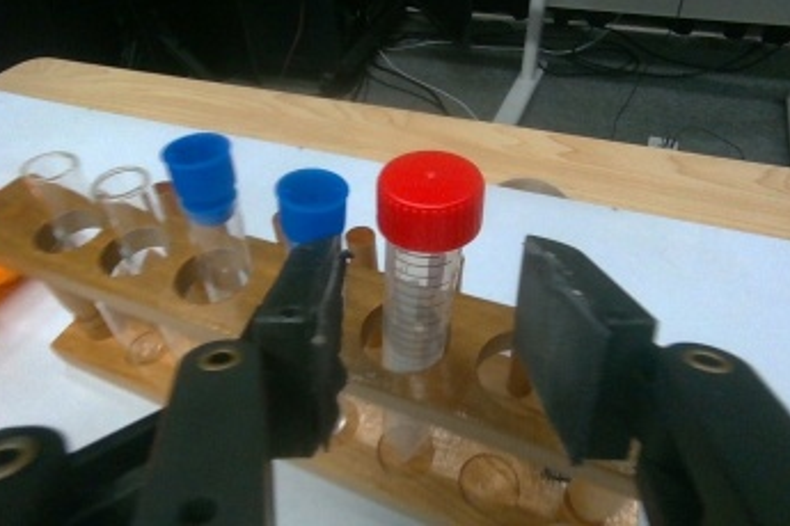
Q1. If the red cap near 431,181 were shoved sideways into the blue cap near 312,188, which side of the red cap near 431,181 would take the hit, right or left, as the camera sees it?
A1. left

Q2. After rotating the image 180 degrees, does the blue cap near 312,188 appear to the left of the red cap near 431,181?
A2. no

